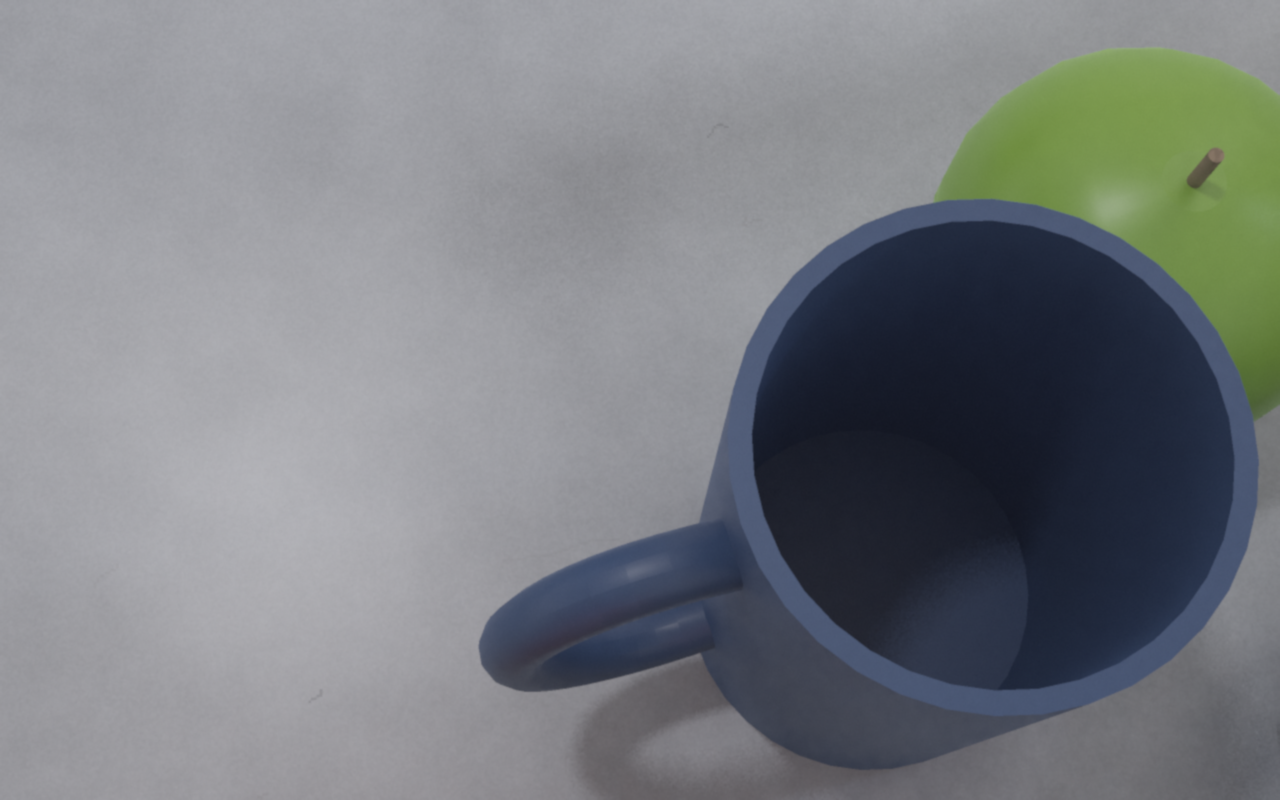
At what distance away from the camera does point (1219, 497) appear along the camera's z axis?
0.21 metres

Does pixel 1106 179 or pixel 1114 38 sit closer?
pixel 1106 179

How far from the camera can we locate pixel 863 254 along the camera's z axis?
0.717ft

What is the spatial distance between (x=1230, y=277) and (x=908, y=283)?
0.202 feet

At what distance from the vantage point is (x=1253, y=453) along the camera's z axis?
21.0 cm

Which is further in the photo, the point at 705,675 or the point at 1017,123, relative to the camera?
the point at 705,675

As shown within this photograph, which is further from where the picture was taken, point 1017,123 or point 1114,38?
point 1114,38

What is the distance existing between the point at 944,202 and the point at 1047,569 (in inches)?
4.08

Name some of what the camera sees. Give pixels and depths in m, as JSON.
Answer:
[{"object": "mug", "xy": [933, 497], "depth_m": 0.319}]

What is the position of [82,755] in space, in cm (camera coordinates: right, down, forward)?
(-10.1, 6.4, 30.7)

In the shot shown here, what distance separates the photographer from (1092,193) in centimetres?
27.1

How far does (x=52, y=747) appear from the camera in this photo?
30.8cm

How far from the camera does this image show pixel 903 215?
218mm

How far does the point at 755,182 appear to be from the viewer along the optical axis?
339mm

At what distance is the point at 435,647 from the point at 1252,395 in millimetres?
150

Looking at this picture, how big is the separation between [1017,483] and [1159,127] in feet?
0.22

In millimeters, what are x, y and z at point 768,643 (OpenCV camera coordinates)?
(18, 33, 232)

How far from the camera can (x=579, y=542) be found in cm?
31.9
